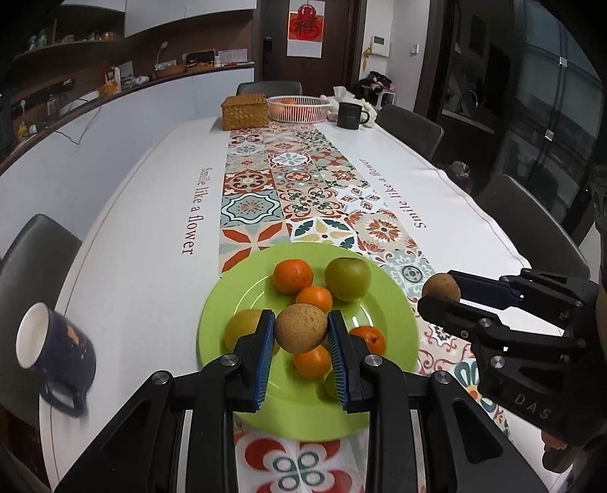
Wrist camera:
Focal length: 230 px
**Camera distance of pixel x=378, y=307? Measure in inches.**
approximately 9 in

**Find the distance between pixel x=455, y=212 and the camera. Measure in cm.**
approximately 42 cm

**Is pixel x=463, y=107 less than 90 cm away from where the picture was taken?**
no

